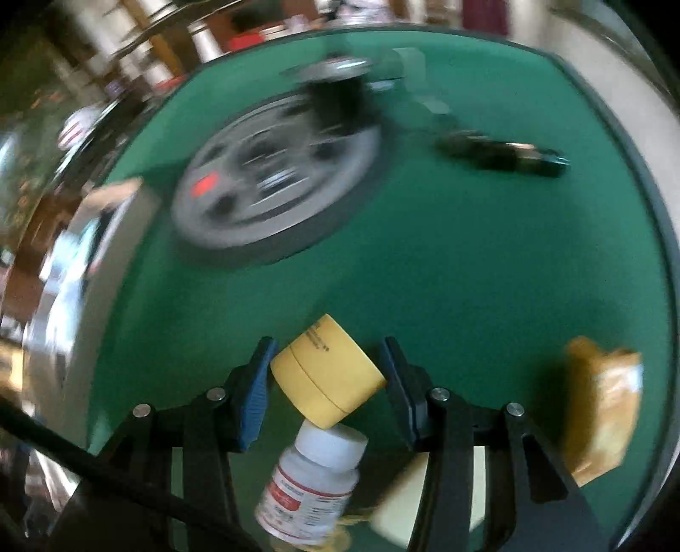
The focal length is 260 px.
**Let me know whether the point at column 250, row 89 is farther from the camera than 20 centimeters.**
yes

